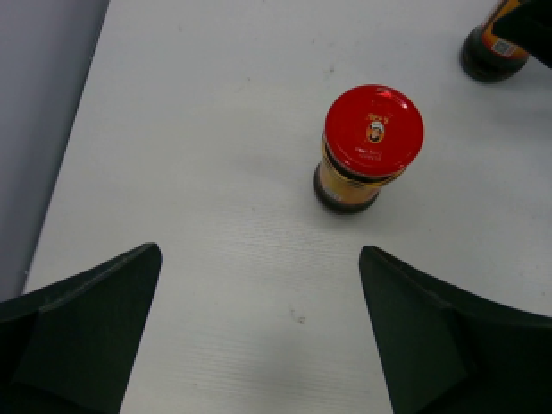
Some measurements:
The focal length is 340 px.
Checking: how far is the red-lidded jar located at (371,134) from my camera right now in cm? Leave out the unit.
21.6
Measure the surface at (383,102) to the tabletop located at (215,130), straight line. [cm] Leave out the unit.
20.3
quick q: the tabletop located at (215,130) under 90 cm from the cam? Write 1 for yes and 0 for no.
1
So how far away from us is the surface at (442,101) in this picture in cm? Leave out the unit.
36.5
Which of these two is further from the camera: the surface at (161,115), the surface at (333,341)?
surface at (161,115)
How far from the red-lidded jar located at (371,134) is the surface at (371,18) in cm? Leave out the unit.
25.6
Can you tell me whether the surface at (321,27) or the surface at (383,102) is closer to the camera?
surface at (383,102)
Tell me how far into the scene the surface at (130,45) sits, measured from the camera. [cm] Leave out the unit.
40.0
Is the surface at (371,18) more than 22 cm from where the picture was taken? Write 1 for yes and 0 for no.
1
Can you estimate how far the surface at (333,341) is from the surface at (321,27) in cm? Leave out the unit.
34.8
